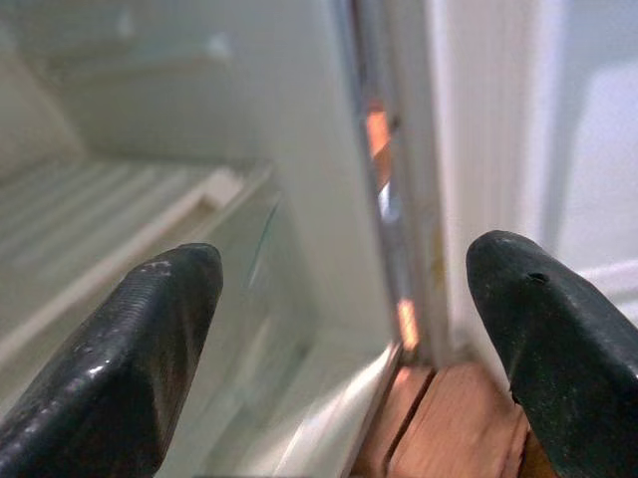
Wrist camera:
How far into the scene is the spot at (472, 223), counting from the camera in centimeters?
Answer:
It's about 31.6 cm away.
How far from the camera would you say the spot at (133, 419) is in centimeters?
Answer:
Roughly 6.1 cm from the viewpoint.
Find the depth of the spot at (512, 386). Measure in centimeters.
Answer:
It's roughly 8.2 cm from the lens.
Calculate the distance from the spot at (337, 461) to the spot at (411, 190). Measure in centimeters.
Answer:
Roughly 23.8 cm.
How much distance lies between the spot at (447, 183) and the spot at (133, 419), point to point in centimeters?
Answer:
Roughly 27.0 cm.
